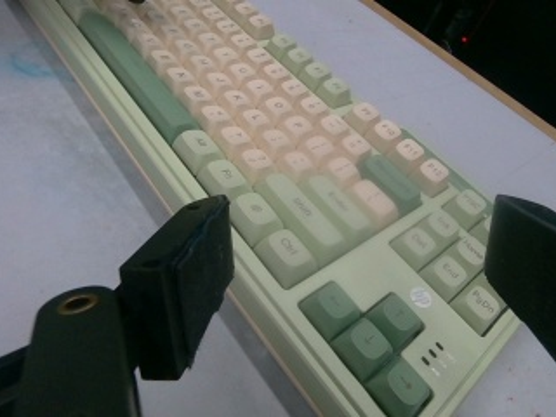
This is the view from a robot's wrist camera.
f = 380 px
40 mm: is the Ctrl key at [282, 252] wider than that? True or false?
false
